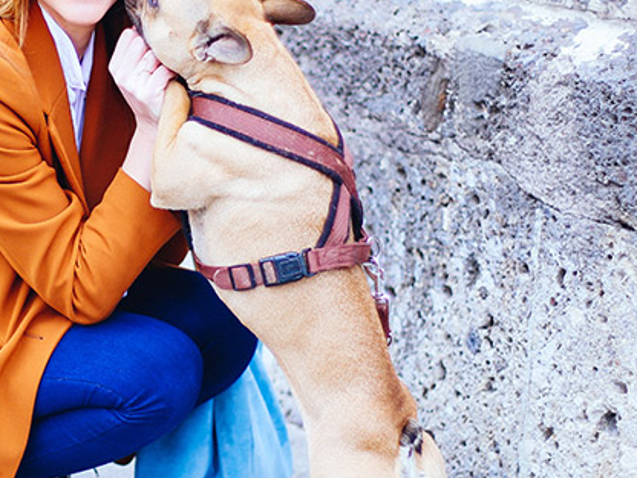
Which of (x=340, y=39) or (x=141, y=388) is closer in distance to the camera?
(x=141, y=388)

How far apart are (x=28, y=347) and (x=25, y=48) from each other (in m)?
0.61

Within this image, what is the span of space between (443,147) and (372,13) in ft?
1.26

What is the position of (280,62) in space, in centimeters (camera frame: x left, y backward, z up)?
(7, -273, 33)

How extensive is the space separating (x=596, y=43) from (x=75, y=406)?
133 cm

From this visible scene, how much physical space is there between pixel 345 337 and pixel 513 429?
896mm

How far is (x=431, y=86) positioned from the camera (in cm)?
342

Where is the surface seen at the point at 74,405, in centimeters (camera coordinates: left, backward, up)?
(49, -292, -33)

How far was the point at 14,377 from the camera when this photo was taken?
2895 millimetres

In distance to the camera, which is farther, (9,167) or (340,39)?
(340,39)

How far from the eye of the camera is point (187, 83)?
9.01ft

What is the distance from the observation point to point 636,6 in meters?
3.18

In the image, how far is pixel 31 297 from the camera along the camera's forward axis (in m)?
3.00

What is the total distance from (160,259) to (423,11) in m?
0.86

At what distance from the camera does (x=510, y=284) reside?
336cm

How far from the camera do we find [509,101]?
10.7 feet

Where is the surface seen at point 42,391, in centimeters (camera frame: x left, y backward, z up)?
(55, -292, -31)

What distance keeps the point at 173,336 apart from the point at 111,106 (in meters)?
0.53

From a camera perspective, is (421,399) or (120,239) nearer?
(120,239)

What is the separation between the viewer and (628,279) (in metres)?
3.15

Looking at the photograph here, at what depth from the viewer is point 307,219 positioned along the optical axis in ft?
8.74
